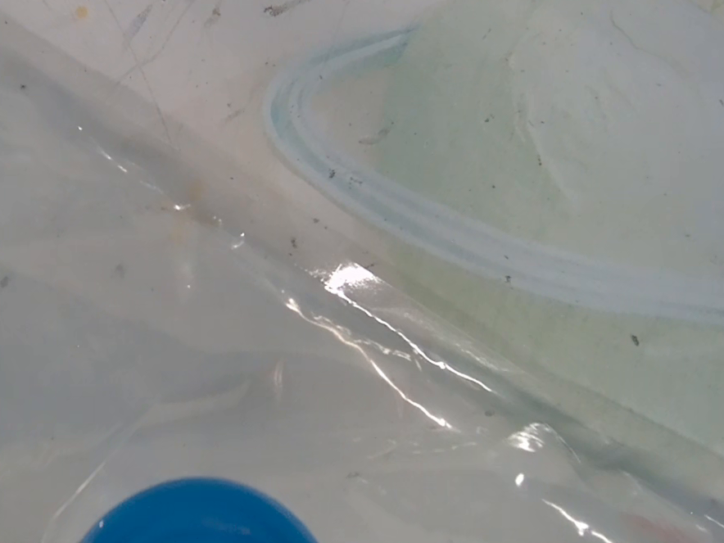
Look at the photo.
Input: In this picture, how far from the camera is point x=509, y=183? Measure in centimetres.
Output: about 23.3 centimetres
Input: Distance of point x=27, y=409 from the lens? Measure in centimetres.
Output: about 14.8 centimetres
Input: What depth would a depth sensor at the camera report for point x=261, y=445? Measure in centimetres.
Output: about 17.5 centimetres
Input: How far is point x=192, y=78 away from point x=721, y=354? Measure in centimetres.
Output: about 21.7 centimetres
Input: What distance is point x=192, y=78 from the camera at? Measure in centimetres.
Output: about 19.2 centimetres
